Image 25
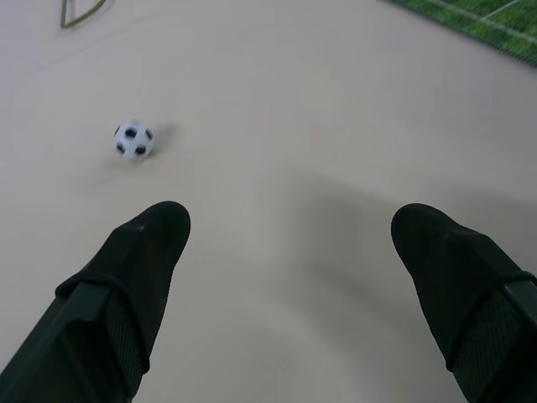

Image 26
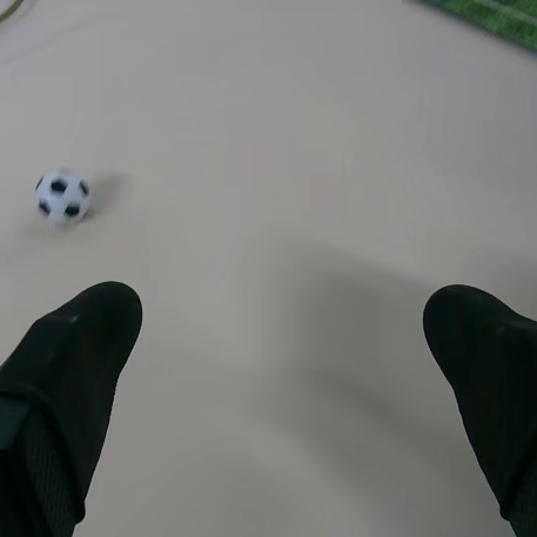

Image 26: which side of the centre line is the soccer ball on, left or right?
left
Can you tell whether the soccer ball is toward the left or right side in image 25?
left
